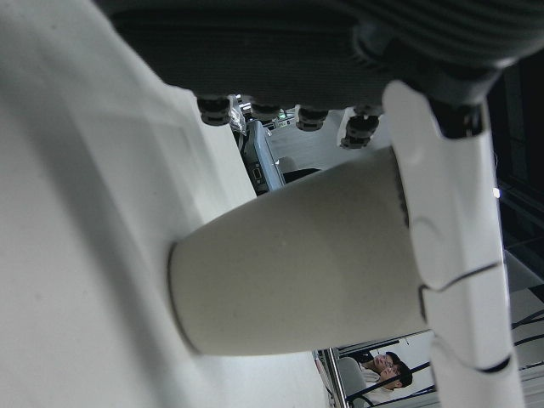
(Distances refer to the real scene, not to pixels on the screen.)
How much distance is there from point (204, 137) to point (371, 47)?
223 millimetres

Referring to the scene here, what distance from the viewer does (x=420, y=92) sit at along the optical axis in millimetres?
72

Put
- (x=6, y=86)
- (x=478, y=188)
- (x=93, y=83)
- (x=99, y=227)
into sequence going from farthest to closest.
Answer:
(x=93, y=83) → (x=99, y=227) → (x=6, y=86) → (x=478, y=188)

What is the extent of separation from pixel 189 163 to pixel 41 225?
0.14 m

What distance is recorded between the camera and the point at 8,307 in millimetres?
79

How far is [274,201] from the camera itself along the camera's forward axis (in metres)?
0.15

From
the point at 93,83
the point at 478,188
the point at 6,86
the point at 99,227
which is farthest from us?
the point at 93,83

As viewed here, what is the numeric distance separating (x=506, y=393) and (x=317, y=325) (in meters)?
0.06

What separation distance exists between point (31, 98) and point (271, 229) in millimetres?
83

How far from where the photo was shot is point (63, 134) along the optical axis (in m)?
0.12

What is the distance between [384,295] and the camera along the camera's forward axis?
0.13 metres

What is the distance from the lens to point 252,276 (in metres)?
0.14

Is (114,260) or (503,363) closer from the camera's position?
(503,363)

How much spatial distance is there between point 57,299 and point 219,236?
67mm

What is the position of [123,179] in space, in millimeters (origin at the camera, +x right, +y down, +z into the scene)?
(-55, -8, 143)

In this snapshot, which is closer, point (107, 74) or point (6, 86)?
point (6, 86)

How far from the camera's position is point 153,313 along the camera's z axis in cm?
13.7

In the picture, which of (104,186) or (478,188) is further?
(104,186)

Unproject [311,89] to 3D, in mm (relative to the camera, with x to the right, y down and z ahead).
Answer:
(9, -25, 89)

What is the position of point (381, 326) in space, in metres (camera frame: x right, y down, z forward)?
(0.037, 0.043, 0.136)

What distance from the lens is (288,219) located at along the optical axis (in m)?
0.14

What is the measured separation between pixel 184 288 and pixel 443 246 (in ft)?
0.34

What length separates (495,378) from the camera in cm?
8.6
